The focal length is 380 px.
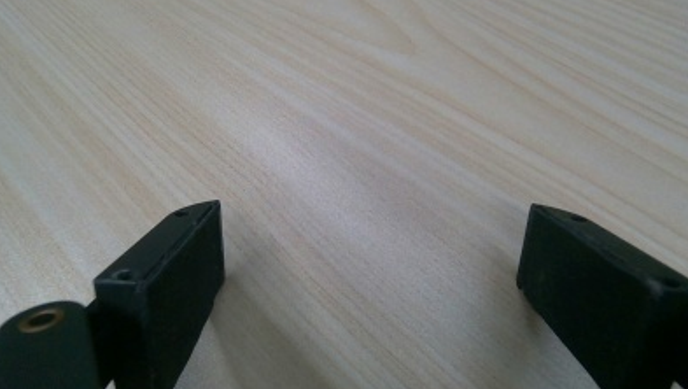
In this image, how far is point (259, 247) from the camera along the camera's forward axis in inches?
4.27

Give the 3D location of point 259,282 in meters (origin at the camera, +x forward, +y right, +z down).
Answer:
(0.104, -0.023, 0.024)

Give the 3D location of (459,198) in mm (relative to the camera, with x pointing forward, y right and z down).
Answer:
(117, 35, 1)

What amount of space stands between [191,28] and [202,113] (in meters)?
0.046

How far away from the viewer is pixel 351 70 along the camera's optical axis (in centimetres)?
14.2

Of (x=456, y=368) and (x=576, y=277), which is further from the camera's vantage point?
(x=456, y=368)

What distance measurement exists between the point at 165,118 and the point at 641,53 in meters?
0.179

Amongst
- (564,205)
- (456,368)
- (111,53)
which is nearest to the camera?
(456,368)

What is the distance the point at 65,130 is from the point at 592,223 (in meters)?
0.157

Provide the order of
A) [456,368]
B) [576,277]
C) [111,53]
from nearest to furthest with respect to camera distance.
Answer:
[576,277] → [456,368] → [111,53]

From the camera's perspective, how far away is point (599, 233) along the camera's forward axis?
74mm

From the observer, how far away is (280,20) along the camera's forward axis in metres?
0.155

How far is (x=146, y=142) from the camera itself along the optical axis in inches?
4.93

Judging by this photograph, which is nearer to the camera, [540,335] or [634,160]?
[540,335]

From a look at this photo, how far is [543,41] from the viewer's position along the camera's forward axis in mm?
151

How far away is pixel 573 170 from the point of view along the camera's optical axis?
0.122 metres

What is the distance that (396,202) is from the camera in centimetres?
11.6

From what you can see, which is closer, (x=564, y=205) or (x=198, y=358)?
(x=198, y=358)

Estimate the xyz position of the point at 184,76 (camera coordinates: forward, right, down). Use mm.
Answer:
(140, -59, -44)

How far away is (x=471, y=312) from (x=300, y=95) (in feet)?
0.294

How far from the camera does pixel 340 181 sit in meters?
0.119

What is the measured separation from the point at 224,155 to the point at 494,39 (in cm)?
11.3

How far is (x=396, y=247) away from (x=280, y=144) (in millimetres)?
51
